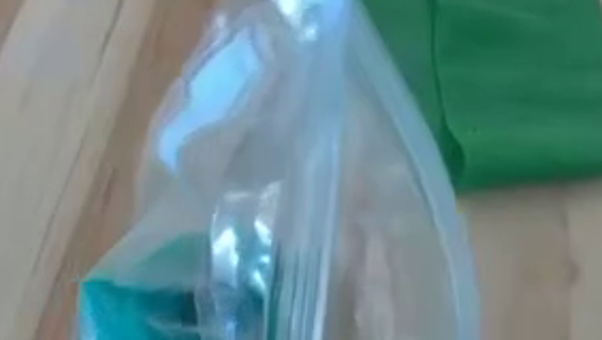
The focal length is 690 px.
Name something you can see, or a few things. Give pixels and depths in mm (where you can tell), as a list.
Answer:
- clear bag (353, 236)
- green roll (519, 54): 378 mm

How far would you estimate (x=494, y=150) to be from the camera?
0.33 m

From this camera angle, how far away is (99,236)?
26.4 centimetres

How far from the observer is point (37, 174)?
27.2 centimetres

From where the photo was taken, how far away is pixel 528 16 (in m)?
0.40

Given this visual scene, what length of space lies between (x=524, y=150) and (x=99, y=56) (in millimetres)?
195

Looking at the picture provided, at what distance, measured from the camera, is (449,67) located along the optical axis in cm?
36.1

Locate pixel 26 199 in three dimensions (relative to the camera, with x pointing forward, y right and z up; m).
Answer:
(0.264, -0.109, -0.011)

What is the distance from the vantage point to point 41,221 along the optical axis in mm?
261

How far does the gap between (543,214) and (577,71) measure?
91mm

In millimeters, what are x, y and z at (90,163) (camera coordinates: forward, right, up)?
(281, -87, 3)

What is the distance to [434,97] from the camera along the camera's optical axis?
0.35 meters

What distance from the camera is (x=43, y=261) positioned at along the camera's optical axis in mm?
252

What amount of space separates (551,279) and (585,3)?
0.574 feet
